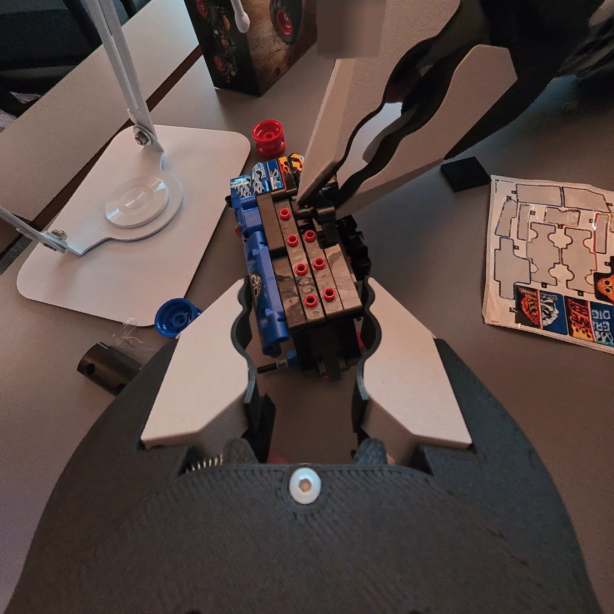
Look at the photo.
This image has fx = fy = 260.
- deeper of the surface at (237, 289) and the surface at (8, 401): The surface at (8, 401)
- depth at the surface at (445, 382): 7.5 cm
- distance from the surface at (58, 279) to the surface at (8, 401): 10.3 cm
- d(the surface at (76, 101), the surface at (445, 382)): 52.0 cm
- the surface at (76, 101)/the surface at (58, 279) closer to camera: The surface at (58, 279)
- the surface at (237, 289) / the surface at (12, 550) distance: 22.6 cm
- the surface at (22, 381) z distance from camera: 20.2 cm
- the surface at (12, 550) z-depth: 16.2 cm
